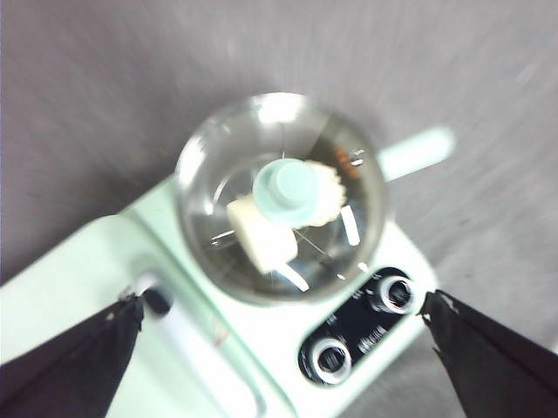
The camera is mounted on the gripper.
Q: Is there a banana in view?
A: No, there isn't.
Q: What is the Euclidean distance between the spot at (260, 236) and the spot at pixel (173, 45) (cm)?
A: 27.6
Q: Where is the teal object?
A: The teal object is in the round metal container.
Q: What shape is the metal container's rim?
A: The metal container's rim is round.
